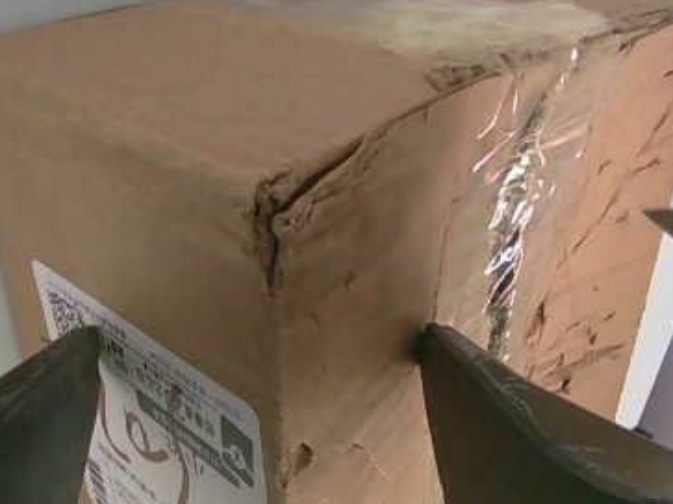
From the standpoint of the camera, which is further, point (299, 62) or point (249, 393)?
point (299, 62)

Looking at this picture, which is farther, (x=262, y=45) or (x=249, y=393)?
(x=262, y=45)

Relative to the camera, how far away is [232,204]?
0.317 feet

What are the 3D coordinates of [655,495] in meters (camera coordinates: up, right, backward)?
(-0.021, 0.027, -0.065)

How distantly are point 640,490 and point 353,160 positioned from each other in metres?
0.06

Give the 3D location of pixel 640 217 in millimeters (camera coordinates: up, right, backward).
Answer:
(10, 86, -216)

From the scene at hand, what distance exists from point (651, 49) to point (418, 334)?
9.0 cm

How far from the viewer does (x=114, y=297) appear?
0.13m

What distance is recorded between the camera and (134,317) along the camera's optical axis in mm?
130

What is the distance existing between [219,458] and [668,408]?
85.4cm

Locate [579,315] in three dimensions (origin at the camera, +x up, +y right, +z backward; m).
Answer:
(-0.018, 0.067, -0.209)

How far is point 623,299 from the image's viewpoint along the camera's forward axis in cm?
23.2

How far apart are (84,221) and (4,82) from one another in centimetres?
3.3

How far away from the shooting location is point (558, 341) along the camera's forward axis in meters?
0.20

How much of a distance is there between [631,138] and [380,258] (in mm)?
97

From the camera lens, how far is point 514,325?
17.7 cm

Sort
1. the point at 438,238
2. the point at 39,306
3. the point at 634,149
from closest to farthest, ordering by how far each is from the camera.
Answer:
the point at 438,238 < the point at 39,306 < the point at 634,149

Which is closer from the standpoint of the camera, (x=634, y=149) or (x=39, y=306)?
(x=39, y=306)

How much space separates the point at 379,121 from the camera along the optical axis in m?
0.11

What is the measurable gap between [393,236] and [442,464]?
0.145 feet

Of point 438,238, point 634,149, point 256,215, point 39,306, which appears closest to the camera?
point 256,215

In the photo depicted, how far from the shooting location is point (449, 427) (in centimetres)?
12.8

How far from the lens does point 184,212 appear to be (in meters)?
0.10
